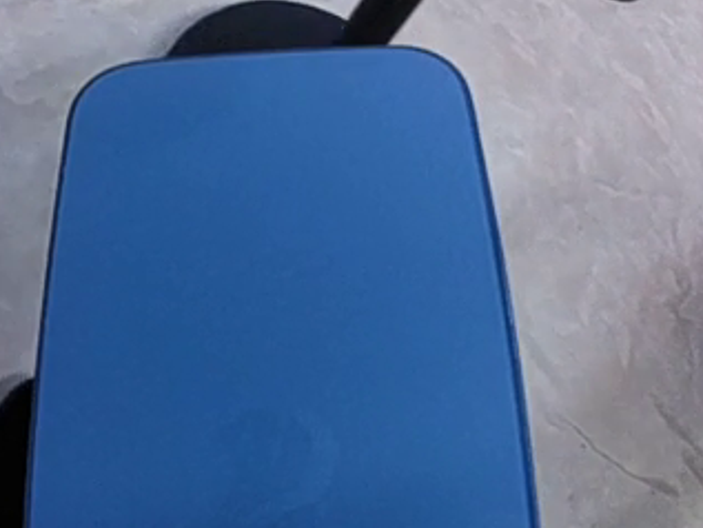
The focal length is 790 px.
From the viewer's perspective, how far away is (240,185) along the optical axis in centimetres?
12.3

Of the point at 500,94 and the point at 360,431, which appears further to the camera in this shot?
the point at 500,94

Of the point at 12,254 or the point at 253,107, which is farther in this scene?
the point at 12,254

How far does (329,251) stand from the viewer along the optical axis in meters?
0.12

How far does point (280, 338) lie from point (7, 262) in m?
0.15

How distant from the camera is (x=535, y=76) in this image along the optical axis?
14.92 inches

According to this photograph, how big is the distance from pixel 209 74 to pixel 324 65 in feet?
0.07

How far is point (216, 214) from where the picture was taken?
0.12 metres

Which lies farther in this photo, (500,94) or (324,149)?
(500,94)

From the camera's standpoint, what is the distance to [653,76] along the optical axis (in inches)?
17.15

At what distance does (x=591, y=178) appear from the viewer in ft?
1.20

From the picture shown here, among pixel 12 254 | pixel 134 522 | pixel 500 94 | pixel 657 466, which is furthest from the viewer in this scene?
pixel 500 94

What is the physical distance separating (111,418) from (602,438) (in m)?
0.24

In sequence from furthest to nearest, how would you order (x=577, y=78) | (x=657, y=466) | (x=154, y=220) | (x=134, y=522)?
(x=577, y=78), (x=657, y=466), (x=154, y=220), (x=134, y=522)

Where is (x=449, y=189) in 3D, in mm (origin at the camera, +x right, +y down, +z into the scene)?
(15, -12, 123)

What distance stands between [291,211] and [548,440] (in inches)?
8.00

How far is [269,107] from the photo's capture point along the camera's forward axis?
0.427ft

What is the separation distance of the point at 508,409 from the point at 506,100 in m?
0.28

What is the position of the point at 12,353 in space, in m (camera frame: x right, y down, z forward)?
(-0.099, 0.026, 0.215)

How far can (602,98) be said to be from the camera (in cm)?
39.8

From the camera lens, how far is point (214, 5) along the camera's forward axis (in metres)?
0.31

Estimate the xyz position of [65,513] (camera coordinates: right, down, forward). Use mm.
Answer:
(-38, 34, 97)

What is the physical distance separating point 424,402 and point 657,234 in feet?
0.99
